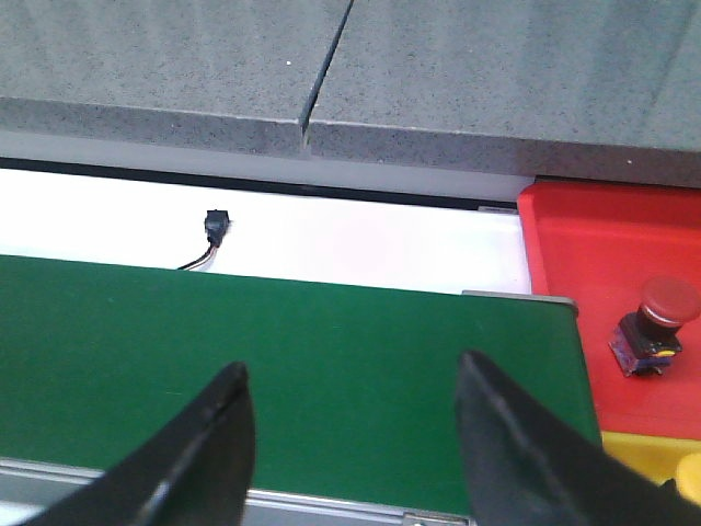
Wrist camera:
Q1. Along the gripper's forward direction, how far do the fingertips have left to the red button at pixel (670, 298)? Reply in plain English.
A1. The approach depth from the fingertips to the red button at pixel (670, 298) is about 241 millimeters.

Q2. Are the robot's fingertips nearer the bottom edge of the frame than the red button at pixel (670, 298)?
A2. Yes.

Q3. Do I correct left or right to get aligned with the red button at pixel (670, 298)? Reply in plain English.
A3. The red button at pixel (670, 298) is positioned to the gripper's right.

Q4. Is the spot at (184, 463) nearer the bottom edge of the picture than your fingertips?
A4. Yes.

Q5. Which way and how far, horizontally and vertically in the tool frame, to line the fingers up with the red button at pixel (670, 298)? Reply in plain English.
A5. The sideways and vertical offset from the gripper's axis to the red button at pixel (670, 298) is 217 millimeters right and 91 millimeters down.

